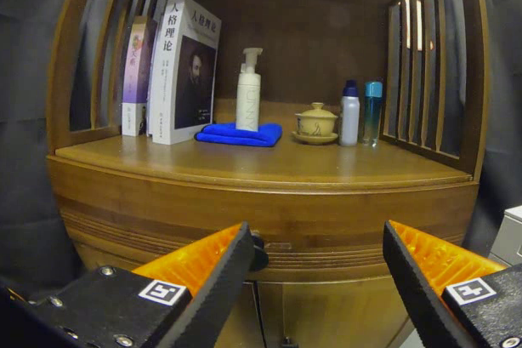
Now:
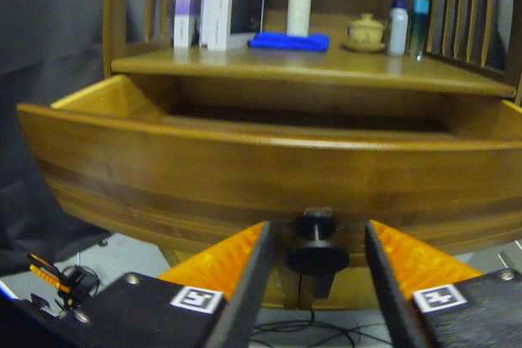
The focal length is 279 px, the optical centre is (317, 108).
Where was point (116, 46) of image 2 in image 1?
[60, 133]
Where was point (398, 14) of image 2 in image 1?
[349, 101]
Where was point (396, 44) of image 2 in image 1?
[348, 134]
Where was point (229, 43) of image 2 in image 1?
[175, 139]
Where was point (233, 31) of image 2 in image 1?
[178, 125]
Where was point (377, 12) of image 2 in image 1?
[329, 97]
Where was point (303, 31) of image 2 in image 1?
[252, 123]
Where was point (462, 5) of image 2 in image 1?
[415, 79]
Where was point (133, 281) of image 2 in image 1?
on the gripper
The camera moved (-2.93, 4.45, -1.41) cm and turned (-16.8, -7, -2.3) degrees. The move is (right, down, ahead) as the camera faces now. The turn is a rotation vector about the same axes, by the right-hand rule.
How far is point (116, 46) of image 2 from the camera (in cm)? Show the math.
Same point in image 1: (60, 133)
Lens distortion: too large to triangulate
Depth: about 28.5 cm
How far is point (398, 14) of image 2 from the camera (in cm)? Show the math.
Same point in image 1: (349, 101)
Lens distortion: too large to triangulate
Depth: about 49.3 cm
